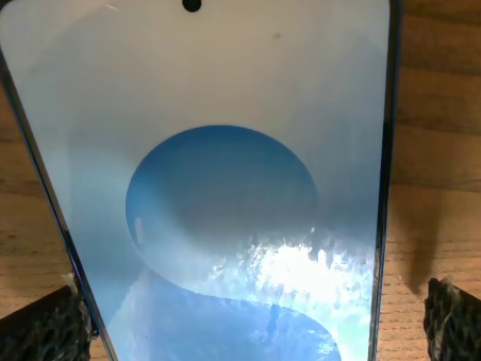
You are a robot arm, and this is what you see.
the phone at (x=201, y=98) gripper-relative location - left: 0.013m, up: 0.055m and forward: 0.004m
